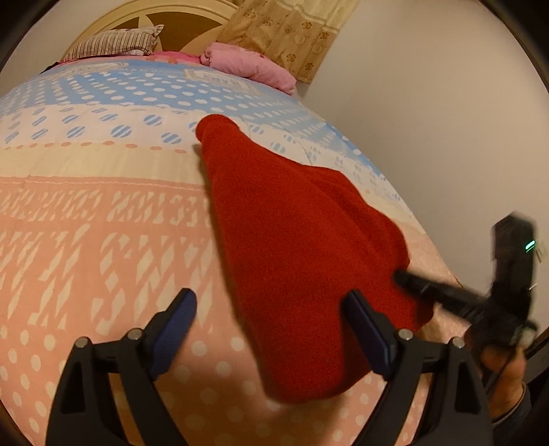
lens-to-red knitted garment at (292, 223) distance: 13 cm.
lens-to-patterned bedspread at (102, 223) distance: 12 cm.
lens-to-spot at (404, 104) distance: 102 cm.
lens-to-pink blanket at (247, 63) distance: 84 cm.
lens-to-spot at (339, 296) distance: 11 cm.
